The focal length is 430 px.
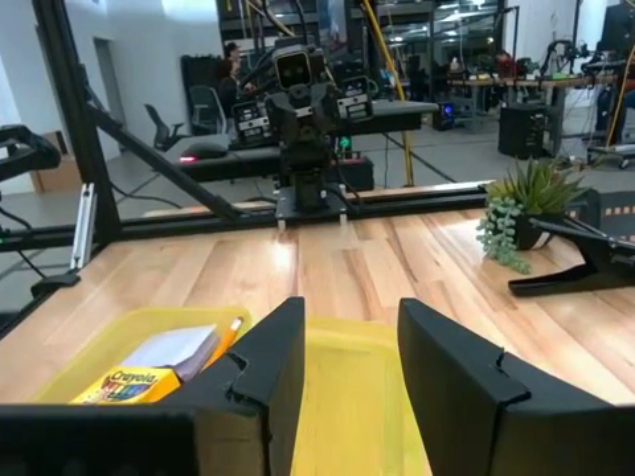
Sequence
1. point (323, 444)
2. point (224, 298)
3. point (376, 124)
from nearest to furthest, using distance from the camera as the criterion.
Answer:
point (323, 444) → point (224, 298) → point (376, 124)

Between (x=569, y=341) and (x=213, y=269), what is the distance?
442 mm

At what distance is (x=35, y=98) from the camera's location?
428.7cm

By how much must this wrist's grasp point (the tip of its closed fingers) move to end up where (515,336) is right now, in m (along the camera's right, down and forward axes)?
(0.191, 0.081, 0.325)

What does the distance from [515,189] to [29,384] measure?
1.942 ft

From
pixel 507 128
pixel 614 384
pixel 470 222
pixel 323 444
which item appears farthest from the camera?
pixel 507 128

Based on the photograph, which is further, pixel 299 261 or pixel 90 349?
pixel 299 261

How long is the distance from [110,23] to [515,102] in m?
4.711

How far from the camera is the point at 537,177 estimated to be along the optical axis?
1.817 feet

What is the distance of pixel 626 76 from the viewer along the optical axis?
11.771 feet

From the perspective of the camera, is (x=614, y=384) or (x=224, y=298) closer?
(x=614, y=384)

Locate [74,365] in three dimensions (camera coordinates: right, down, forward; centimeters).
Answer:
(-22.3, 11.7, 38.9)

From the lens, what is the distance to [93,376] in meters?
0.378

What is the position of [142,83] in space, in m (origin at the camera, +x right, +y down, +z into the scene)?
(-2.138, -1.881, 5.188)

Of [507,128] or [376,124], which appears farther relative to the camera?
[507,128]

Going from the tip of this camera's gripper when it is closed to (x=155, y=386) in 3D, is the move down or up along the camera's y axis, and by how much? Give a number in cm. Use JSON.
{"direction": "down", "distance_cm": 9.2}

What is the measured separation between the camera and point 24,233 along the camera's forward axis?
0.799 metres

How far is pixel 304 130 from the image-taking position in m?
0.571

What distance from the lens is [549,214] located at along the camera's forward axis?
55.2cm

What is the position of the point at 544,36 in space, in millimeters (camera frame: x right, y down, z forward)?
(2523, -2242, 4735)

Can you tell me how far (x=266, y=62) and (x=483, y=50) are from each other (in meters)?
5.361

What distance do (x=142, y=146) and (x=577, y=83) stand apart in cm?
428.8

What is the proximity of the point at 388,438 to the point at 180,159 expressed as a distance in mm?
1000

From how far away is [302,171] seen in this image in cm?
74.6

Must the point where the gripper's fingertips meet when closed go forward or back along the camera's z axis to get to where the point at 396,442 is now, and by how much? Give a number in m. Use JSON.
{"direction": "forward", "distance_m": 0.202}

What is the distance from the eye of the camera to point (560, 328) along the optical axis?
0.442 meters

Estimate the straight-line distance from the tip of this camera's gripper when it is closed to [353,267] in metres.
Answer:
0.478
